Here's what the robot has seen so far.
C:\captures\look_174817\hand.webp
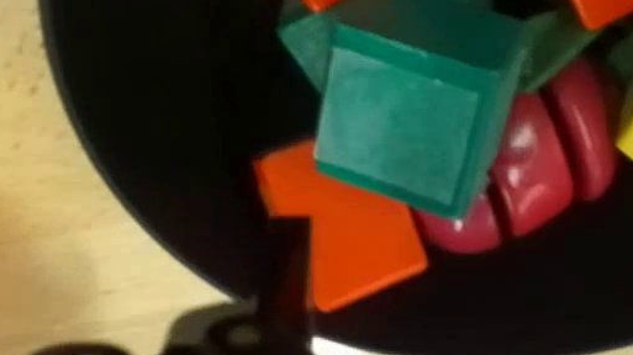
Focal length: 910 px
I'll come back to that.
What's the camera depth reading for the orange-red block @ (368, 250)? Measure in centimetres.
19.6 centimetres

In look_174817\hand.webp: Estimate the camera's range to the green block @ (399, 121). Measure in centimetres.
16.6 centimetres

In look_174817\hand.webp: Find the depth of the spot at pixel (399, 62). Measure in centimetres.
16.1 centimetres

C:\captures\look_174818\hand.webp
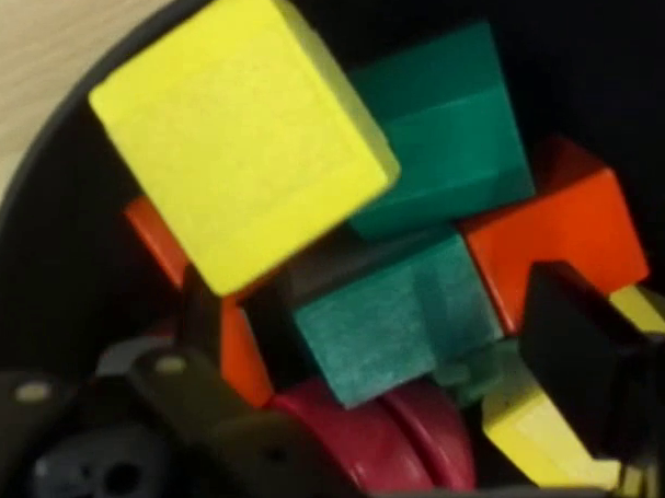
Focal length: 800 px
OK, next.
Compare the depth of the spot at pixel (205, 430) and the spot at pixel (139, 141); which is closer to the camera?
the spot at pixel (205, 430)

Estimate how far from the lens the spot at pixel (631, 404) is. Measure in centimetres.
13.5 centimetres

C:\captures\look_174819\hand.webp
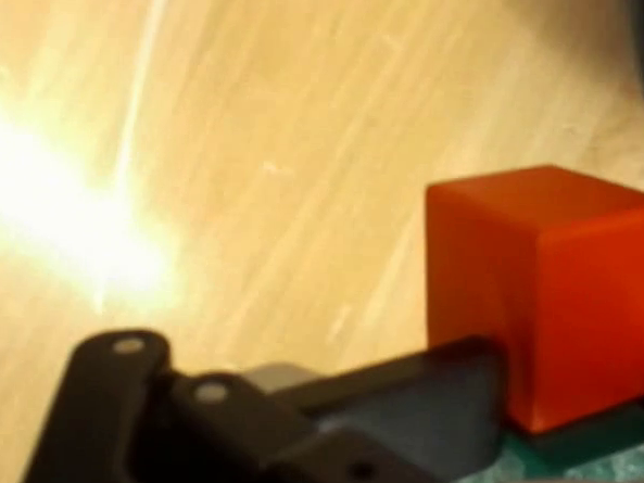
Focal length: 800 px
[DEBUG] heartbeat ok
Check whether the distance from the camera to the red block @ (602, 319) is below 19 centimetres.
yes

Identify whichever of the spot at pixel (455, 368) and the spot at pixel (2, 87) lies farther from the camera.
the spot at pixel (2, 87)

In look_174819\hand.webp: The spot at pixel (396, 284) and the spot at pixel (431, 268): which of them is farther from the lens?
the spot at pixel (396, 284)

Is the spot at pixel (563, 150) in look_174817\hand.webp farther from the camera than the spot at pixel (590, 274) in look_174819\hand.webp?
yes

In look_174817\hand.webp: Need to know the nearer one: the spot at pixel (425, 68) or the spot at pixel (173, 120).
the spot at pixel (425, 68)

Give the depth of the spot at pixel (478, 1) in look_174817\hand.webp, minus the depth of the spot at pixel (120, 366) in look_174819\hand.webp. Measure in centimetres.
6.2 centimetres

